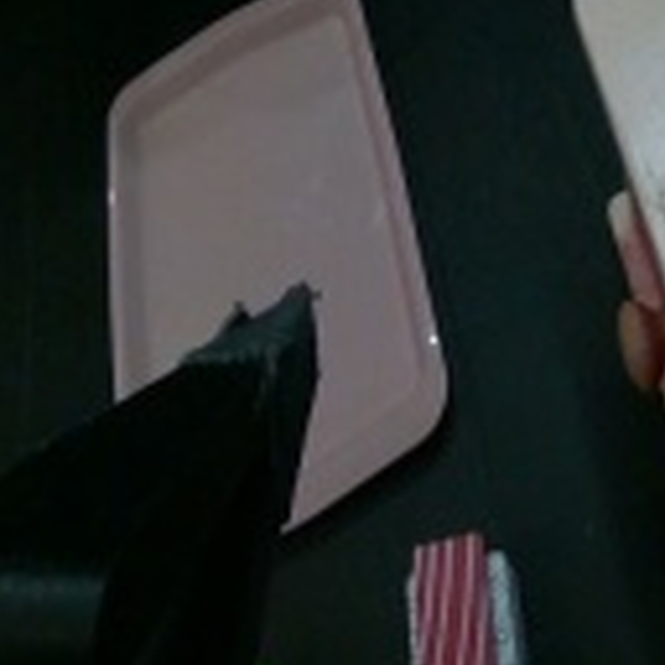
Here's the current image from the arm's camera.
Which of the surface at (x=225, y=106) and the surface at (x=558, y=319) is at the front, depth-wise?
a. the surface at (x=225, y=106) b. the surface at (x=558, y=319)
b
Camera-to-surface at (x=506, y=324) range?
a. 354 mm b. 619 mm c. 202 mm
a
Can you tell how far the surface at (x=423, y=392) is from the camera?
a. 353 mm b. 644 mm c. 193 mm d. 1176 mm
a
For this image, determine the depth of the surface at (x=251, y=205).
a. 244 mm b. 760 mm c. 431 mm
c
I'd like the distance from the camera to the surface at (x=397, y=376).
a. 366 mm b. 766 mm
a
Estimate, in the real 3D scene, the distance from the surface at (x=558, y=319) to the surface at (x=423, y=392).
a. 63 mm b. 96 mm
a
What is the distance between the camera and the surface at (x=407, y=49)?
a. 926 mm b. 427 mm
b
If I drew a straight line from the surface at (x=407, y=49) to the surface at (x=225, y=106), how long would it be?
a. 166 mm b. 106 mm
b
